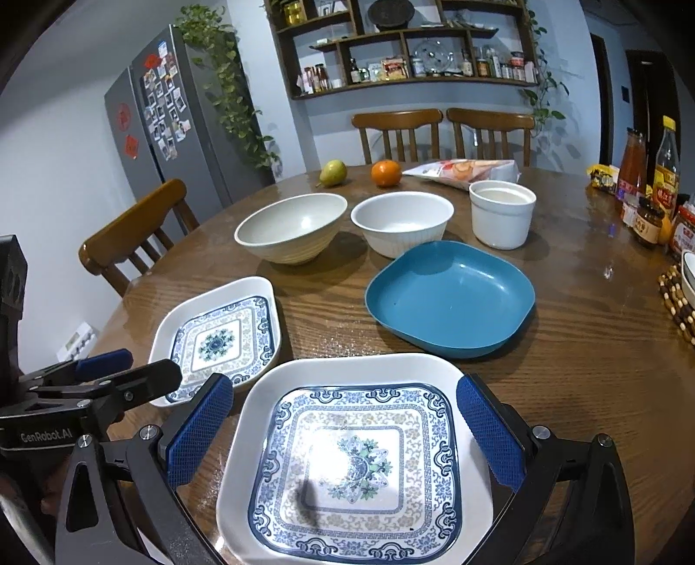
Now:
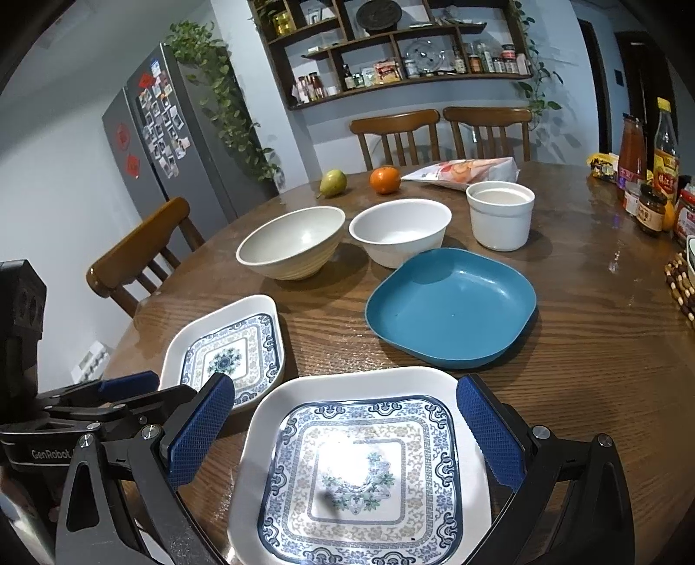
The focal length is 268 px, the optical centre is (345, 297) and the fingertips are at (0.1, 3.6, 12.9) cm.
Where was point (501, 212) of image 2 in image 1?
[503, 210]
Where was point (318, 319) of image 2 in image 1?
[314, 303]
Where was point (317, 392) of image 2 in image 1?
[313, 376]
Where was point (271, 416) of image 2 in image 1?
[264, 399]
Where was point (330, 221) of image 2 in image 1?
[332, 207]
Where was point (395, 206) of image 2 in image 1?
[398, 197]
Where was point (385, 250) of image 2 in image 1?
[386, 238]
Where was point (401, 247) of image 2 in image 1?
[402, 236]
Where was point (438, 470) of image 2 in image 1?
[437, 458]
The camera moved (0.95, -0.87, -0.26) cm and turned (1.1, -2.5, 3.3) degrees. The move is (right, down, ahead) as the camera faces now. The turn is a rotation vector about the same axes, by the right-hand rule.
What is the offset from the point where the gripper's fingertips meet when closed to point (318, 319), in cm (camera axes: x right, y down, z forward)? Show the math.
Match in image 1: (314, 303)
Lens distortion: small
With the camera's turn undone = (314, 303) rotated by (-1.1, 2.5, -3.3) degrees = (326, 310)
Shift in y = 310 - 319 = -9 px, too small to triangulate
Estimated depth ≈ 26.7 cm
Right of the camera = (x - centre x) · depth / focal length = (318 - 345) · 26.7 / 268 = -2.7 cm
Down from the camera = (y - centre y) · depth / focal length = (319 - 297) · 26.7 / 268 = 2.2 cm
From the fingertips = (right, down, depth) - fingertips = (-2.7, 2.2, 26.7) - (0.1, 3.6, 12.9) = (-2.8, -1.4, 13.8) cm
Is that point where the fingertips would close? no
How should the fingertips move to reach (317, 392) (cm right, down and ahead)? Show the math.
Match in image 1: (313, 376)
Lens distortion: too large to triangulate
Estimated depth ≈ 18.8 cm
Right of the camera ≈ -2.1 cm
Down from the camera ≈ 7.0 cm
From the fingertips = (right, down, depth) - fingertips = (-2.1, 7.0, 18.8) - (0.1, 3.6, 12.9) = (-2.2, 3.4, 5.9) cm
Is that point where the fingertips would close? no
